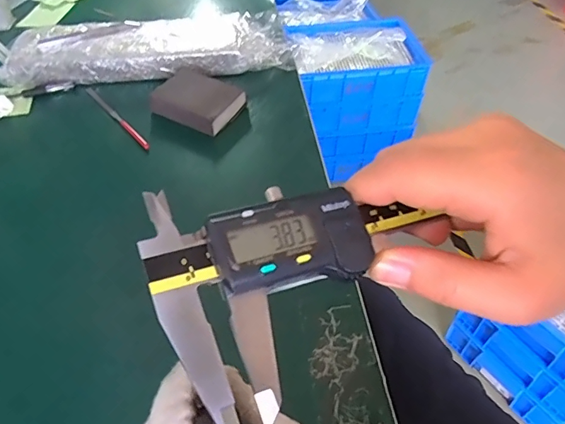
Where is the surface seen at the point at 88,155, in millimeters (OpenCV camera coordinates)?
(-258, -75, 604)

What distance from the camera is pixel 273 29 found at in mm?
639

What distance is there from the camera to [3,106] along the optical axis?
540 millimetres

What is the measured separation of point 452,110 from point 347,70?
1.079 m

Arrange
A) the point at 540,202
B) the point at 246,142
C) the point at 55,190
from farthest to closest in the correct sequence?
1. the point at 55,190
2. the point at 246,142
3. the point at 540,202

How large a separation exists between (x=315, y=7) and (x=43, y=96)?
1172 mm

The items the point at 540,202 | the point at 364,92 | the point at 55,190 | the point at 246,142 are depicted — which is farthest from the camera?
the point at 364,92

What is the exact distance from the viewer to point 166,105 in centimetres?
52.9

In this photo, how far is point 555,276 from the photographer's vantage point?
16.7 cm

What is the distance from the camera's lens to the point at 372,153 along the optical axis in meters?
1.359

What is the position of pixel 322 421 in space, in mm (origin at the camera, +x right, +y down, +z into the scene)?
(28, 146, 321)

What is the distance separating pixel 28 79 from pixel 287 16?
1.164 metres

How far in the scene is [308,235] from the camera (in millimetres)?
169

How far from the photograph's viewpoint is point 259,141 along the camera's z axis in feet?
1.756

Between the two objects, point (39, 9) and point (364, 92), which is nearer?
point (39, 9)

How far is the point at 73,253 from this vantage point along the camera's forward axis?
625mm

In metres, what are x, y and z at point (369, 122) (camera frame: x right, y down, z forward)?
(0.246, -0.253, 1.323)

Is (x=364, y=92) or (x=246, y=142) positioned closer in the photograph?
(x=246, y=142)

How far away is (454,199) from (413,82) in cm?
120.8

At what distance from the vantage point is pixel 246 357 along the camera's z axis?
151mm

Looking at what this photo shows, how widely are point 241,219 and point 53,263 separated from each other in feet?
1.791

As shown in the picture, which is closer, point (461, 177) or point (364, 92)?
point (461, 177)

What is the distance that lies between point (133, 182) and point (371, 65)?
867 millimetres
